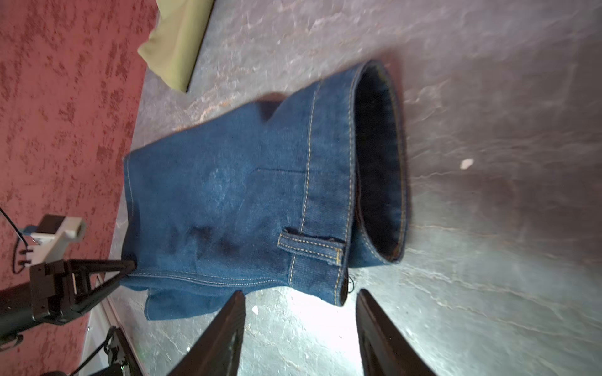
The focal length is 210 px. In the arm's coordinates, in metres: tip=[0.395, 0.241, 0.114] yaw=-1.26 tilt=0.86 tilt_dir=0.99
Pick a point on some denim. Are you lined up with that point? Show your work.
Denim: at (266, 199)
Going straight down, the gripper lands at: (347, 279)
Error right in the picture ≈ -0.082 m
Error up in the picture ≈ 0.054 m
Picture right, in the arm's axes = (cos(yaw), sin(yaw)) = (cos(-1.26), sin(-1.26)) = (0.306, -0.952)
Picture up, in the arm's axes = (-sin(yaw), cos(yaw)) = (0.952, 0.306)
Move = error right * picture right + error up * picture up = -0.082 * (0.306, -0.952) + 0.054 * (0.952, 0.306) = (0.026, 0.095) m
Goal = tip + move = (0.395, 0.241) + (0.026, 0.095) = (0.421, 0.336) m
Distance to move = sqrt(0.026^2 + 0.095^2) = 0.098 m
Lined up (within 0.02 m)? 0.098 >= 0.02, so no
